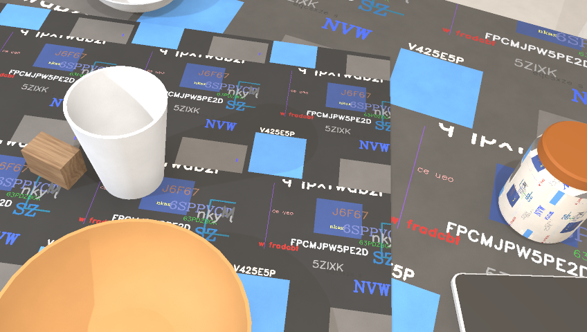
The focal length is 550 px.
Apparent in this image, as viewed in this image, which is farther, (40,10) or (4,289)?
(40,10)

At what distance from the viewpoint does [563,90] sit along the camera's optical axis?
703 mm

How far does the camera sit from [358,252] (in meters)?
0.531

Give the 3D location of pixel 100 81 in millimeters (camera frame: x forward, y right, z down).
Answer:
(505, -176, -78)

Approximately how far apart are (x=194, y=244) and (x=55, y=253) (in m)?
0.112

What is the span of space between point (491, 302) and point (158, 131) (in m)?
0.337

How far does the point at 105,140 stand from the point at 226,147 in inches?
6.46

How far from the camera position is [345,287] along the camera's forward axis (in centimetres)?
50.7

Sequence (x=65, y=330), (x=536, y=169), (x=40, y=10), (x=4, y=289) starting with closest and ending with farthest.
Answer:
(x=4, y=289), (x=65, y=330), (x=536, y=169), (x=40, y=10)

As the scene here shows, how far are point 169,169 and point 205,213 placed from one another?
6.6 centimetres

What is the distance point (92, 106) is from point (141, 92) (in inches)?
1.84

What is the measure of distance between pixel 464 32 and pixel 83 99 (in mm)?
513

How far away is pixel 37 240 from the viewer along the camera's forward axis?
0.508 m

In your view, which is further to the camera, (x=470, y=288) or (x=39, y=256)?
(x=470, y=288)

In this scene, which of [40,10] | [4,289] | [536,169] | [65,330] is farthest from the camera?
[40,10]

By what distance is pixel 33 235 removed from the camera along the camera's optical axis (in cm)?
51.1

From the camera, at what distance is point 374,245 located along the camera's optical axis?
53.7 cm

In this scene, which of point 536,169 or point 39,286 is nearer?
point 39,286

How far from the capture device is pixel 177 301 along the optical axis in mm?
477

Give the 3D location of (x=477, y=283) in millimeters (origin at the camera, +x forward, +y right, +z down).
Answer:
(513, 171, 110)

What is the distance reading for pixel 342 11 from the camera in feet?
2.506

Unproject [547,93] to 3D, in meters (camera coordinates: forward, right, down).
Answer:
(0.698, 0.321, -0.092)

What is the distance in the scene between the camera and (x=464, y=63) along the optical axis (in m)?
0.719
